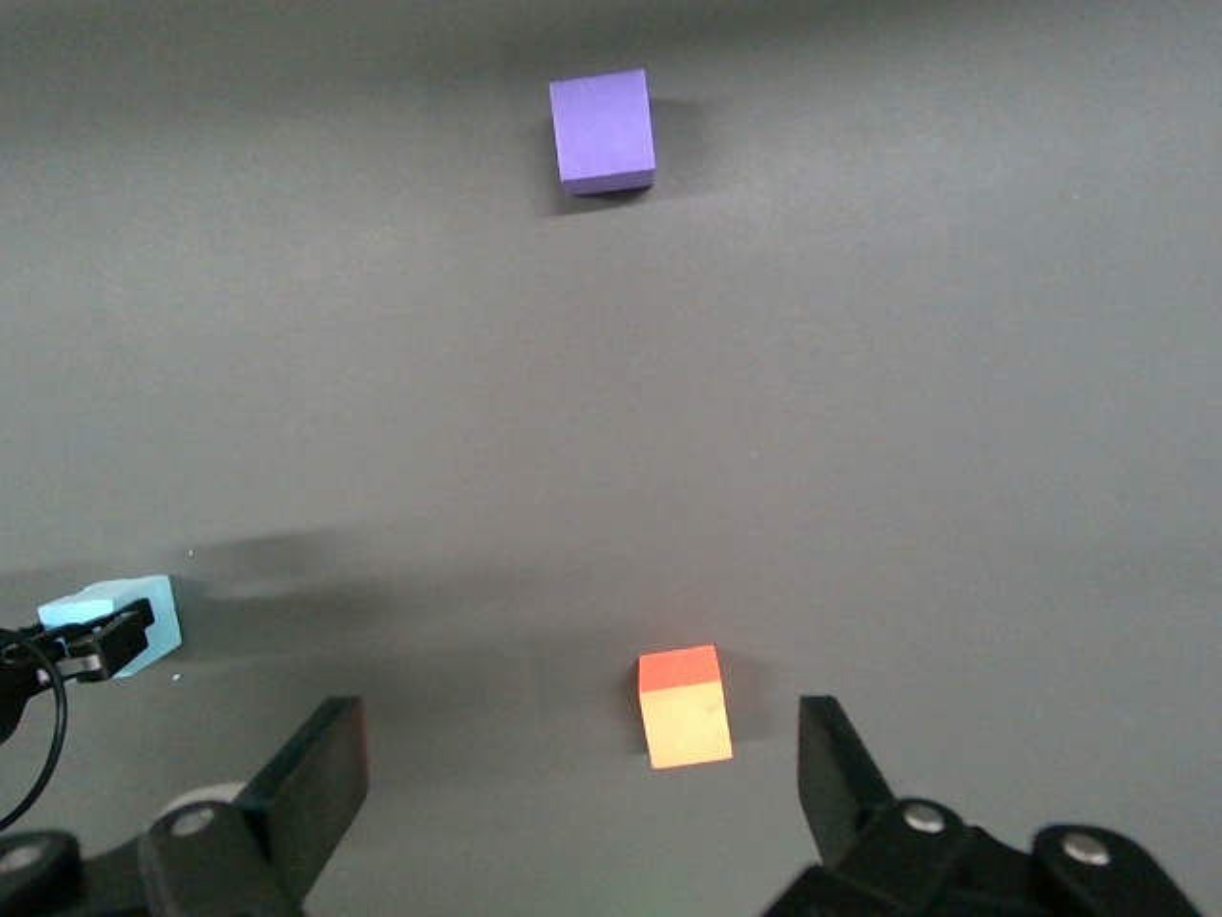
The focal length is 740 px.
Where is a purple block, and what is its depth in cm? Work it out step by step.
Pixel: (600, 113)
Edges: (557, 139), (650, 127)
Span in pixels = √((650 − 557)² + (139 − 127)²) = 94 px
Real span ≈ 5.9 cm
Depth = focal length × real span / span in pixels = 740 × 5.9 / 94 = 46.4 cm
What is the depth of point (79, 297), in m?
0.558
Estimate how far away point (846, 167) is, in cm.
51.9
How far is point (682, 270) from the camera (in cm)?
53.7
